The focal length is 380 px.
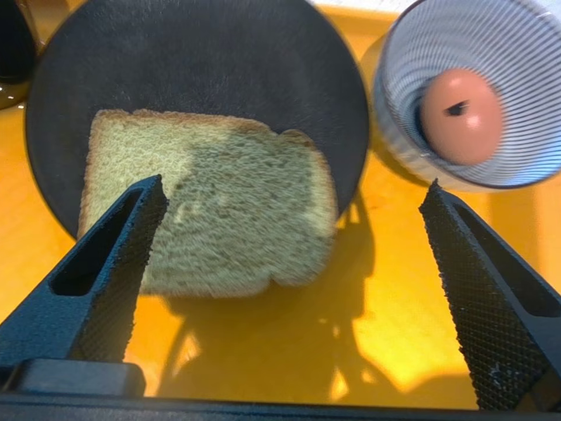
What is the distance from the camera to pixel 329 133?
0.232 metres

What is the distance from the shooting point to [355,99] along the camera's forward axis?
0.766 ft

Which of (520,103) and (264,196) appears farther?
(520,103)

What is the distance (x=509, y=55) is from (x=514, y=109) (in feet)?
0.104

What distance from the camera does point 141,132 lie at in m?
0.203

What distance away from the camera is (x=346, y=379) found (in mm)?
224

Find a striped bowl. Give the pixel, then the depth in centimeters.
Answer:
(543,102), 22.4 centimeters

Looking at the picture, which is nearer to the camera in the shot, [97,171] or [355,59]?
[97,171]

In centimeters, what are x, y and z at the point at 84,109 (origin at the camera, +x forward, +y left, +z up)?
(21.6, 11.6, 6.0)

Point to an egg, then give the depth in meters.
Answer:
(461, 117), 0.216 meters

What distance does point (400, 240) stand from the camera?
0.245 metres

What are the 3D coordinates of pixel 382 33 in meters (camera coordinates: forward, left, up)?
(0.262, -0.070, 0.122)

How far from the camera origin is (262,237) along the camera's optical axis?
198 mm

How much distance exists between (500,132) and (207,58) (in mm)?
180

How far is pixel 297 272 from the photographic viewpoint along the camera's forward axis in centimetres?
19.6

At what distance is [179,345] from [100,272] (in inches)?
5.63

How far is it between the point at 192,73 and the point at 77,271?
179 mm

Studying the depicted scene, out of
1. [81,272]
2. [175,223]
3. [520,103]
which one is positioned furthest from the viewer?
[520,103]

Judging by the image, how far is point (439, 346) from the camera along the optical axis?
0.775 ft
